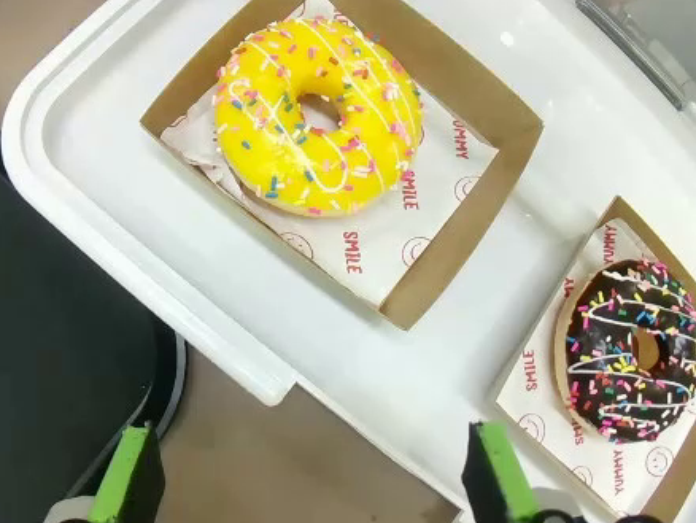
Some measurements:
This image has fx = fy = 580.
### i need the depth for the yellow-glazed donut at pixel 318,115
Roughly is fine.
Roughly 0.25 m from the viewpoint.

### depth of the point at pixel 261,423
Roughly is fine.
Maybe 0.25 m.

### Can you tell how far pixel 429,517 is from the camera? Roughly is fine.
The camera is 0.26 m from pixel 429,517.

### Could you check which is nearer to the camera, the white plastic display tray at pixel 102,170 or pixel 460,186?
The white plastic display tray at pixel 102,170 sits closer.

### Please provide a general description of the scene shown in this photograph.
Two decorated donuts, one with yellow icing and one with dark icing, each rest in a paper-lined cardboard holder on a white tray. The liners are printed with red words and smiling faces. Two gripper fingers with bright green parts are visible along the lower edge, and a black object is at the left.

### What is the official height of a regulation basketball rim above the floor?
10 feet (about 3.05 metres)

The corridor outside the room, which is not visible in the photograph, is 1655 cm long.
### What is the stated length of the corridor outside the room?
The corridor is stated to be 1655 cm long.

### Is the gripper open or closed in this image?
It is open.

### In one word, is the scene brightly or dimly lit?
Brightly

